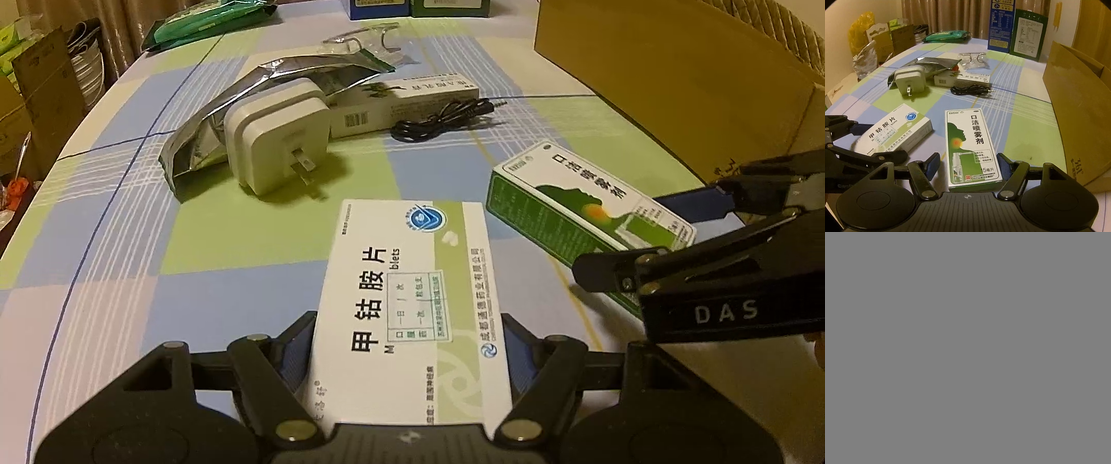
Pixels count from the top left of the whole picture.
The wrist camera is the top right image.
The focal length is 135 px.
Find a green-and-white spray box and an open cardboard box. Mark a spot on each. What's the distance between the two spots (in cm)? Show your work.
Green-and-white spray box: pixel (971, 144), depth ≈ 15.1 cm
Open cardboard box: pixel (1079, 100), depth ≈ 14.3 cm
Offset across the image ≈ 16.9 cm
Depth offset = 15.1 - 14.3 = 0.8 cm
Total distance = sqrt(offset across the image^2 + depth offset^2) = sqrt(16.9^2 + 0.8^2) = 16.9 cm
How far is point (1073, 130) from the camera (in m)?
0.153
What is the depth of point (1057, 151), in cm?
17.4
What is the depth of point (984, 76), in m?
0.273
